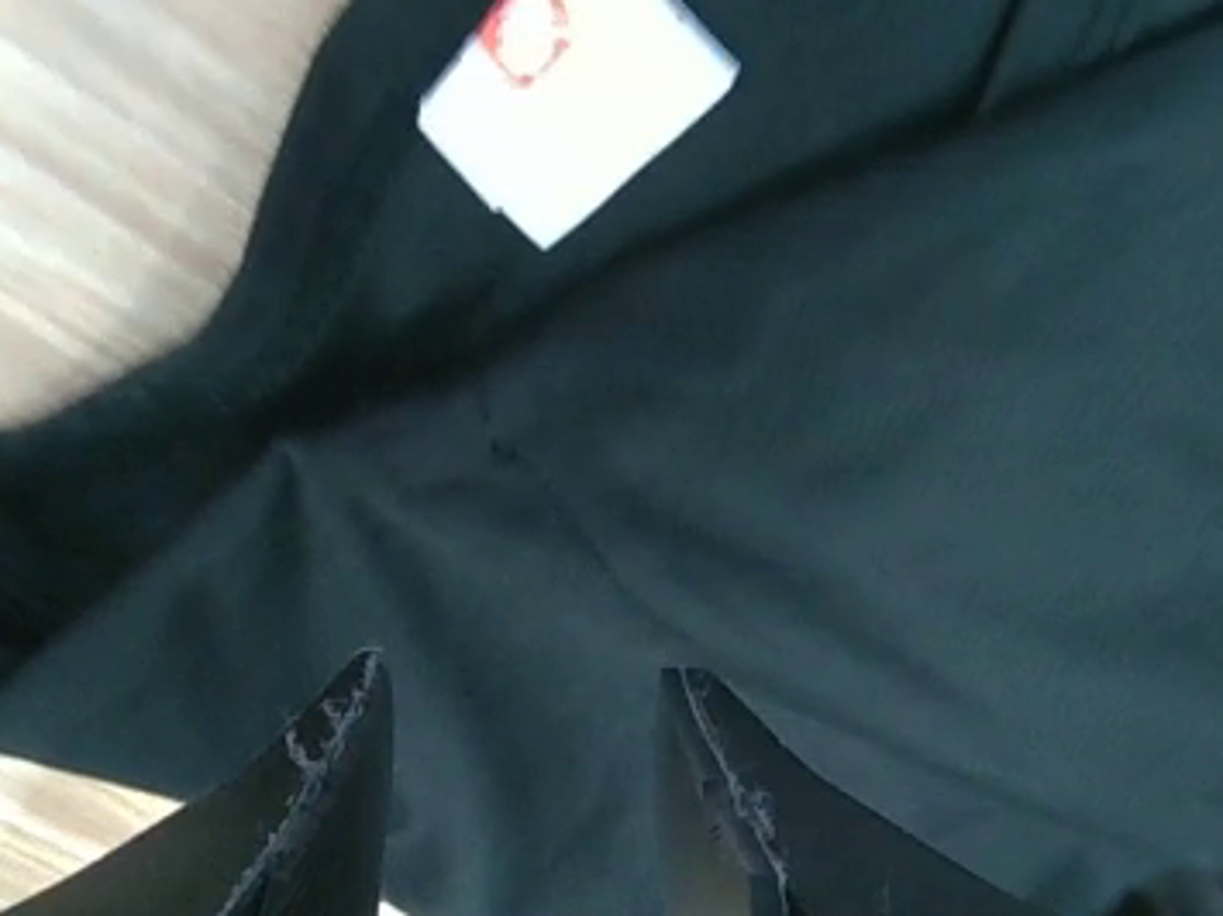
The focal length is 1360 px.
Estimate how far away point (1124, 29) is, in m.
0.152
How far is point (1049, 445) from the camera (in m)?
0.178
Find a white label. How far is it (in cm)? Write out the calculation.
Location: (583, 70)
Endpoints: (497, 6), (642, 168)
Size in pixels = sqrt((642 - 497)**2 + (168 - 6)**2) = 217 px
Physical size ~ 2.5 cm
Depth = focal length * physical size / size in pixels = 1360 * 2.5 / 217 = 15.7 cm
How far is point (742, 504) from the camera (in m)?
0.185
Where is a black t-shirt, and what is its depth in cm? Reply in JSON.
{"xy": [1114, 380], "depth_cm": 17.3}
